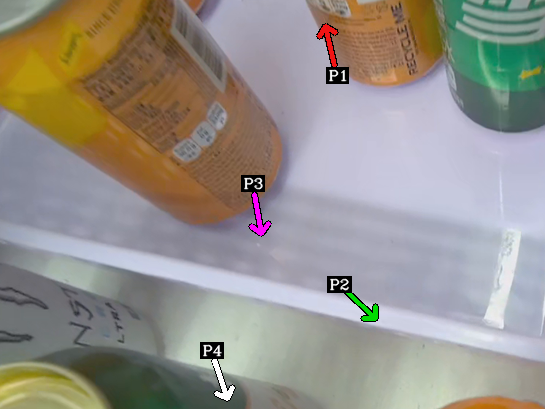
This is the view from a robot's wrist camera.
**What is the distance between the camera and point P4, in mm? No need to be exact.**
145 millimeters

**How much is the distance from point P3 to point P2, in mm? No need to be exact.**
124 millimeters

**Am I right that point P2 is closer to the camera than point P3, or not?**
yes

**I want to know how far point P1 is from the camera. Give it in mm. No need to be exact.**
235 millimeters

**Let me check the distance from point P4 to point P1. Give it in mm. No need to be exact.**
159 millimeters

